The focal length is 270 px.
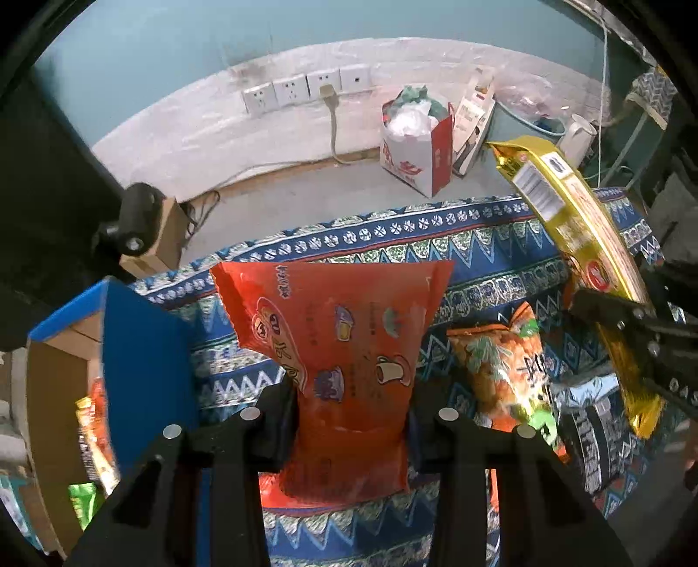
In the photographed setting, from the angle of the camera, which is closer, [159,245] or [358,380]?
[358,380]

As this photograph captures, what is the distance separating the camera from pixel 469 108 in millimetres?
569

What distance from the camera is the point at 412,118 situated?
1.659 ft

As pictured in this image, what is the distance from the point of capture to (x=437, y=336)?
0.703 ft

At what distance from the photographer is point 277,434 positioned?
0.233 feet

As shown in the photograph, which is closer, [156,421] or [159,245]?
[156,421]

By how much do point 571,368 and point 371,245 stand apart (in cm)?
24.3

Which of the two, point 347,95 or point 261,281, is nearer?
point 261,281

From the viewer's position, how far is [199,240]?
28.91 inches

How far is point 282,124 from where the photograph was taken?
0.622 meters

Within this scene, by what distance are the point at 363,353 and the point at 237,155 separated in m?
0.802

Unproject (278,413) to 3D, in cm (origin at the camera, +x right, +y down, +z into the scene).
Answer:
(-2.2, 3.9, 7.9)

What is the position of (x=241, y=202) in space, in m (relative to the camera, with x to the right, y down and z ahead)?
(-0.336, -0.289, 0.770)

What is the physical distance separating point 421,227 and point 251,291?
0.627 feet

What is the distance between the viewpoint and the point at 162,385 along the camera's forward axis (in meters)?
0.162

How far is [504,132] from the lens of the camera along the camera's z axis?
55.7 cm

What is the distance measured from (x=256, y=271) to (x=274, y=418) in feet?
0.160

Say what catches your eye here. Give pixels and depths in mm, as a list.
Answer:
- orange snack bag [344, 349]: 85 mm
- blue cardboard box [144, 349]: 155 mm
